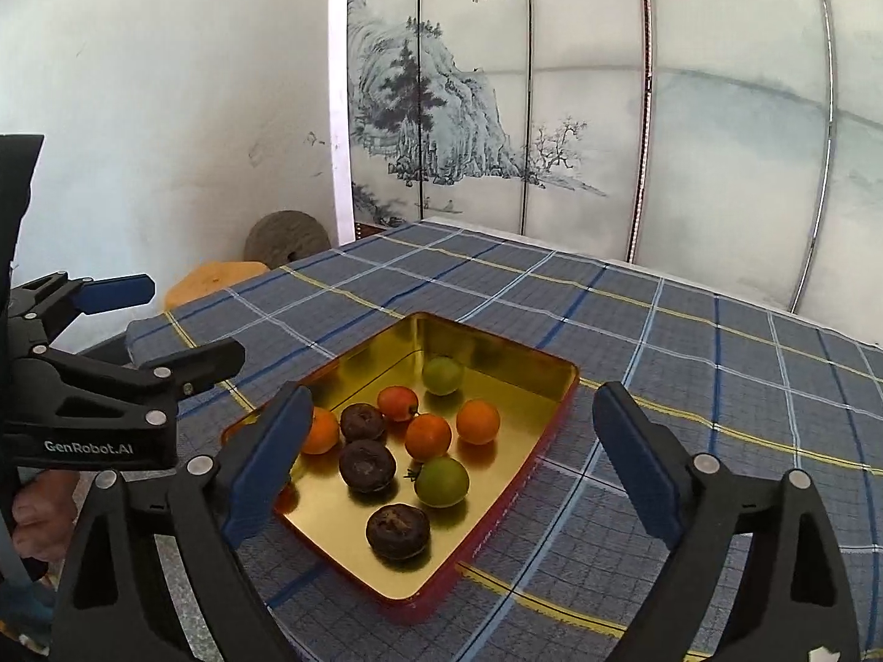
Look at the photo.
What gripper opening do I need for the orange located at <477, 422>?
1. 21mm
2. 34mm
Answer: 2
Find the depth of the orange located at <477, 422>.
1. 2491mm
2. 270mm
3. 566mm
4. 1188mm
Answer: 2
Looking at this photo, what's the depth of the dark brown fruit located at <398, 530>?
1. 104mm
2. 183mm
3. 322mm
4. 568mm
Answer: 2
